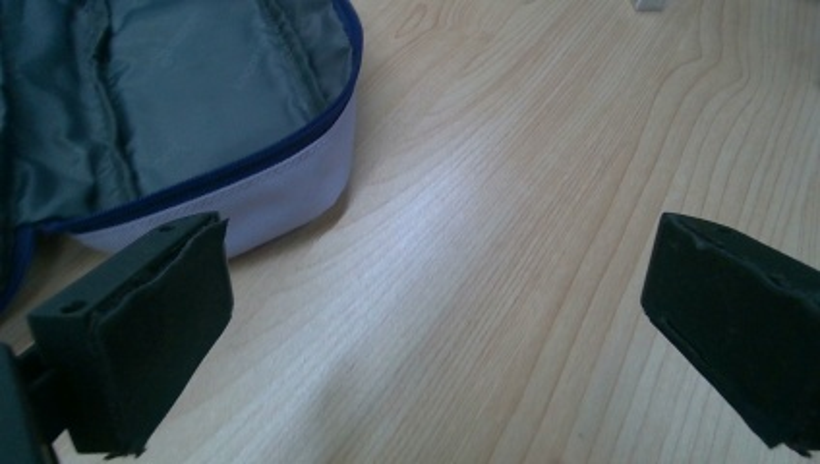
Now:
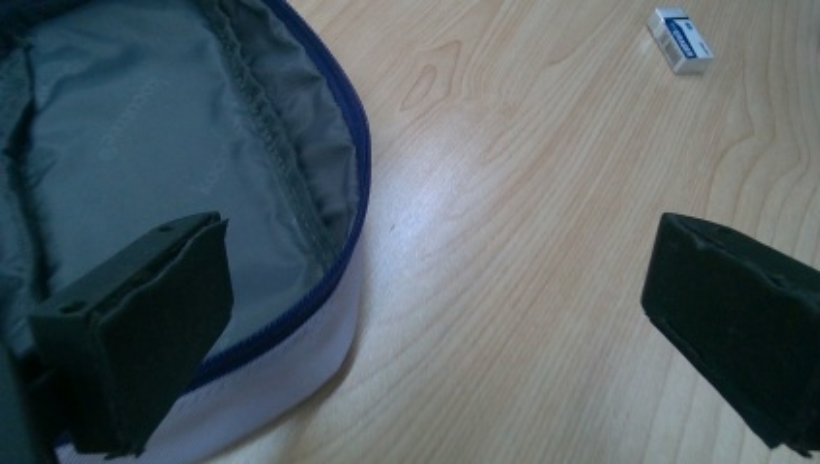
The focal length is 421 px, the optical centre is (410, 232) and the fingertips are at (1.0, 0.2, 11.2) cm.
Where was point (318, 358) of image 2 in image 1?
[319, 189]
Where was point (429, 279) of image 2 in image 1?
[410, 155]
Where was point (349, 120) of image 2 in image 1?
[348, 31]
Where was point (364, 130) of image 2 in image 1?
[359, 36]
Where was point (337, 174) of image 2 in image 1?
[338, 70]
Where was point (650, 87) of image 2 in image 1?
[613, 21]
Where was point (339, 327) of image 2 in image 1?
[335, 169]
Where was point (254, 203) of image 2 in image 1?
[275, 93]
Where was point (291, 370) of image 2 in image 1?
[297, 185]
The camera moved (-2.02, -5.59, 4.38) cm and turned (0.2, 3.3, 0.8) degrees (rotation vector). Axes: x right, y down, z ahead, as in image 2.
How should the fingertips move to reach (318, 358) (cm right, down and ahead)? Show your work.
Match in image 1: (319, 189)
Lens distortion: small
Corrected for the turn = (319, 189) rotated by (-0.2, -3.3, -0.8) degrees = (293, 191)
Shift in y = 191 - 358 = -167 px
Pixels from centre = 191 - 232 = -41 px
Depth = (focal length × move down - pixels from centre × move ahead) / shift = (421 × (-5.59) - (-41) × 4.38) / (-167) = (-2353.39 - (-179.58)) / (-167) = -2173.81 / (-167) = 13.0 cm
Right of the camera = (x - centre x) × depth / focal length = (318 - 410) × 13.0 / 421 = -2.8 cm
Down from the camera = (y - centre y) × depth / focal length = (358 - 232) × 13.0 / 421 = 3.9 cm
From the fingertips = (right, down, depth) - fingertips = (-2.8, 3.9, 13.0) - (1.0, 0.2, 11.2) = (-3.8, 3.7, 1.8) cm
Would closing now pinch that exact spot? no
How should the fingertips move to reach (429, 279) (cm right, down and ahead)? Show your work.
Match in image 1: (410, 155)
Lens distortion: small
Corrected for the turn = (410, 155) rotated by (-0.2, -3.3, -0.8) degrees = (385, 157)
Shift in y = 157 - 279 = -122 px
Pixels from centre = 157 - 232 = -75 px
Depth = (focal length × move down - pixels from centre × move ahead) / shift = (421 × (-5.59) - (-75) × 4.38) / (-122) = (-2353.39 - (-328.5)) / (-122) = -2024.89 / (-122) = 16.6 cm
Right of the camera = (x - centre x) × depth / focal length = (429 - 410) × 16.6 / 421 = 0.7 cm
Down from the camera = (y - centre y) × depth / focal length = (279 - 232) × 16.6 / 421 = 1.9 cm
From the fingertips = (right, down, depth) - fingertips = (0.7, 1.9, 16.6) - (1.0, 0.2, 11.2) = (-0.3, 1.7, 5.4) cm
Would closing now pinch that exact spot? no
